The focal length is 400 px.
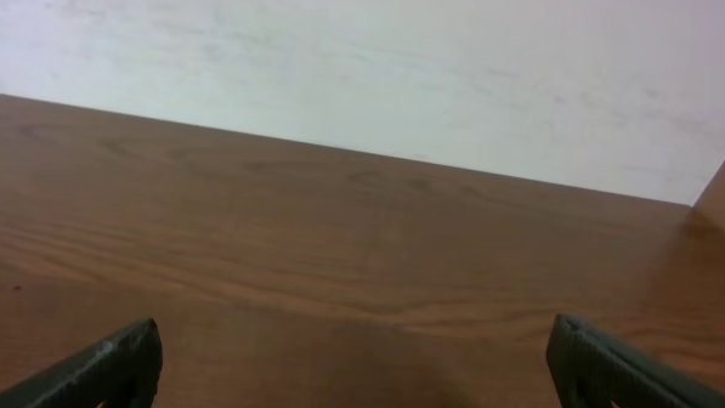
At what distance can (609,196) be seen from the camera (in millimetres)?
621

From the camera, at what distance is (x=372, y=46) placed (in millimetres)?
523

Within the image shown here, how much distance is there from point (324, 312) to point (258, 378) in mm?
77

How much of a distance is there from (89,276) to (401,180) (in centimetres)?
37.4

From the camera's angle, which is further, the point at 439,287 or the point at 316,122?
the point at 316,122

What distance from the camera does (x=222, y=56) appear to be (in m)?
0.540

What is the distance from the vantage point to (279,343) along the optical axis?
28.9cm

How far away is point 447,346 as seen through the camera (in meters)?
0.312

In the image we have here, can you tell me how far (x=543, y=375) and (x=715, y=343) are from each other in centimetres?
19.7

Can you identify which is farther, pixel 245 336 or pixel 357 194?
pixel 357 194

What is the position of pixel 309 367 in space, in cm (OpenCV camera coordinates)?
(-3.8, 11.5, 27.6)

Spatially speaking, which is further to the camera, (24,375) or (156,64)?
(156,64)

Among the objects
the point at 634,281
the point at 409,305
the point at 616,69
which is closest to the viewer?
the point at 409,305

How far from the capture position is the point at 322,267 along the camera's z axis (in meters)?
0.368

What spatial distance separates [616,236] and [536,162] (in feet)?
0.496

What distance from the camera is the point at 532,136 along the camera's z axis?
1.903 feet

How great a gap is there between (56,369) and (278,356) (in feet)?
0.748

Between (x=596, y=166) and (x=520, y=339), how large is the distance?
15.38 inches

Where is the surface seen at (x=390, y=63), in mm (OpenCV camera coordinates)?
(37, -189, 532)

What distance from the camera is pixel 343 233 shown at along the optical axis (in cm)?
41.9

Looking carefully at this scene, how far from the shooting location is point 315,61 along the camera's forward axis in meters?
0.536

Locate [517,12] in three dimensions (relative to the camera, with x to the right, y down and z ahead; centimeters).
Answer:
(19.7, -24.2, 50.2)

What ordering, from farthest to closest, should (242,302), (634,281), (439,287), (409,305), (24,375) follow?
(634,281)
(439,287)
(409,305)
(242,302)
(24,375)
